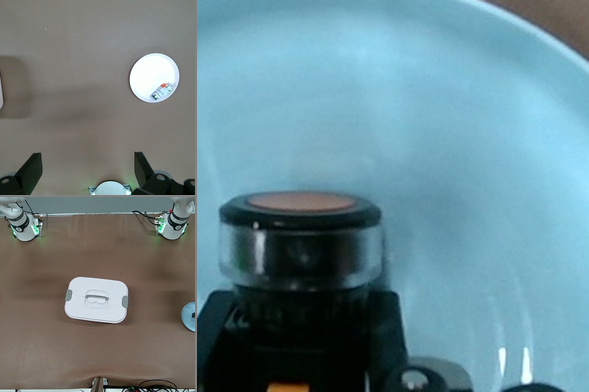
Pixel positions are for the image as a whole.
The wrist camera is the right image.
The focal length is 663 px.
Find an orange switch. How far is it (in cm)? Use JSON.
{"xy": [298, 240], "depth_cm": 12.8}
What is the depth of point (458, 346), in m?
0.160
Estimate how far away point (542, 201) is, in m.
0.155
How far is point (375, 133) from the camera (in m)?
0.157
